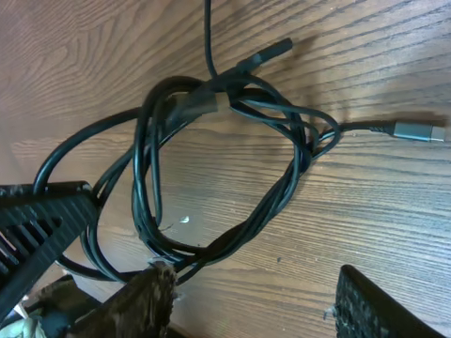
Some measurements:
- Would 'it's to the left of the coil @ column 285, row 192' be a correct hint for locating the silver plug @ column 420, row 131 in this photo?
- no
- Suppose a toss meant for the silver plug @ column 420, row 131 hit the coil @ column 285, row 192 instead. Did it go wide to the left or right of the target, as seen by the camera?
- left
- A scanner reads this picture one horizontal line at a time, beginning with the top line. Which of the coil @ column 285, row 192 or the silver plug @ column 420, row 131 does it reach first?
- the silver plug
